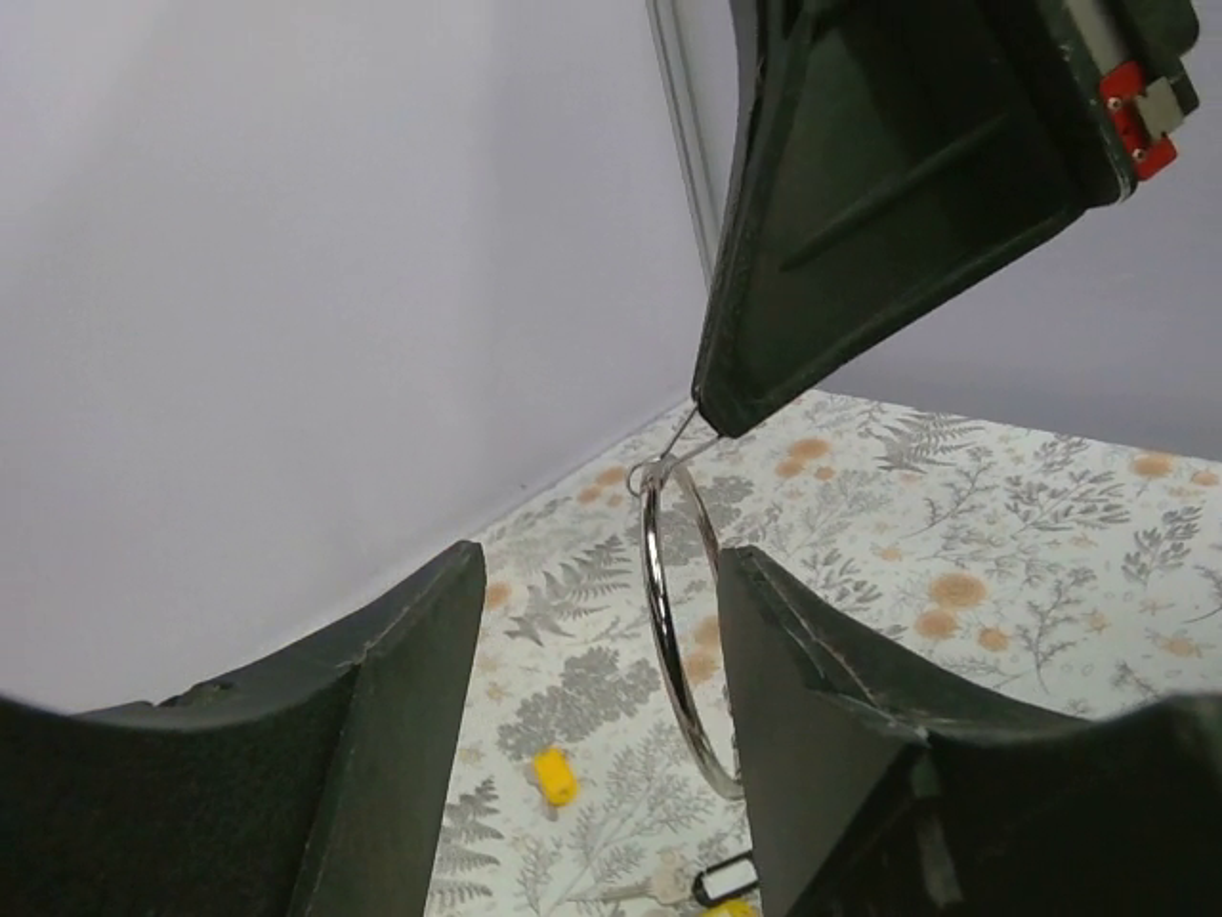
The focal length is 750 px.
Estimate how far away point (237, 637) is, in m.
0.720
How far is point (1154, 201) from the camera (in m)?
0.597
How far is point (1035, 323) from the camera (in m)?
0.716
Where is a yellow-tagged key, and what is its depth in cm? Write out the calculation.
Position in the image: (558, 782)
Edge pixels: (542, 752), (568, 803)
Apparent size = sqrt((568 - 542)^2 + (803 - 752)^2) = 57 px
Actual size ≈ 4.1 cm
Depth = focal length * actual size / apparent size = 750 * 4.1 / 57 = 53.9 cm
